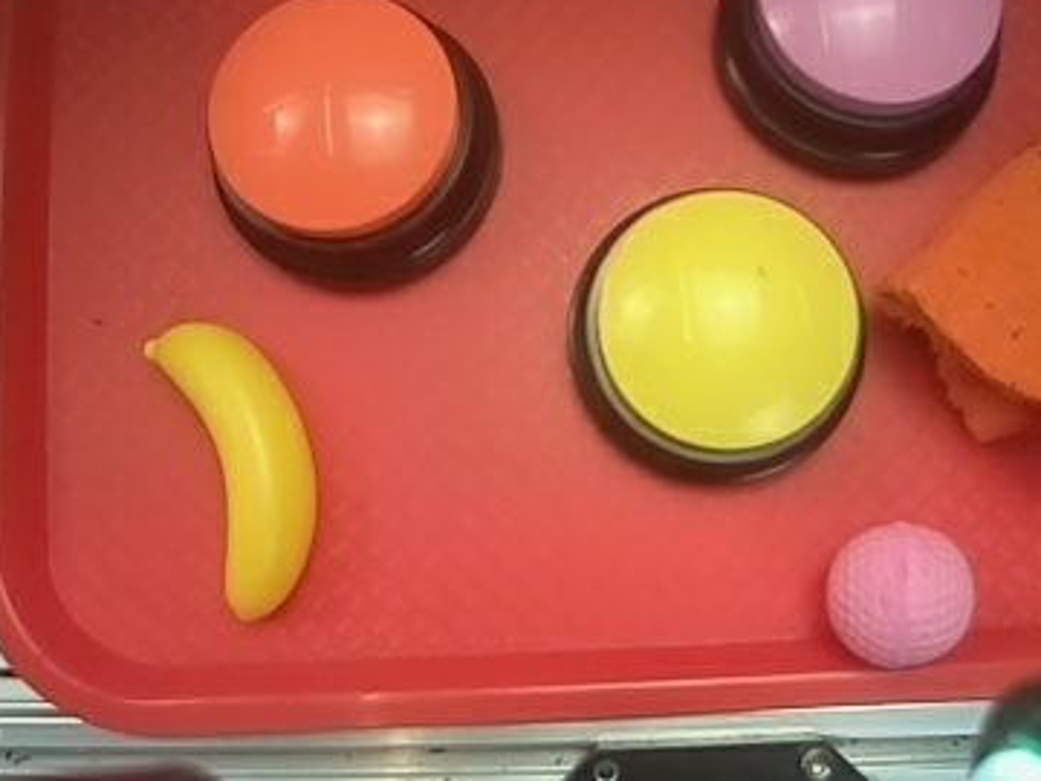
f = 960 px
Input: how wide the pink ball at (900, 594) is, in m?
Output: Around 0.04 m across.
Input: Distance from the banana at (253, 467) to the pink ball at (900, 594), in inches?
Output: roughly 7 in
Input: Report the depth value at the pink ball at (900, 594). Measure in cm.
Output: That's 26 cm.
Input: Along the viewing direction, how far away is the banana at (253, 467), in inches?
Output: Estimated at 10 in.
